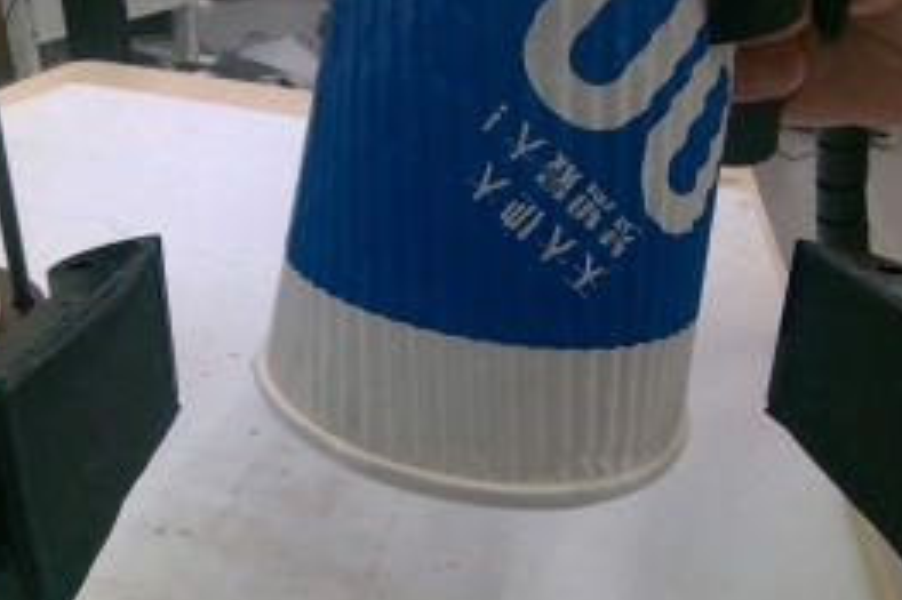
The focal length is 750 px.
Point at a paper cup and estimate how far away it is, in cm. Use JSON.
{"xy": [471, 361], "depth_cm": 10.1}
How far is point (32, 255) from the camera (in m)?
0.351
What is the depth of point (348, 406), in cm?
10.9
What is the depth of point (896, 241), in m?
1.934
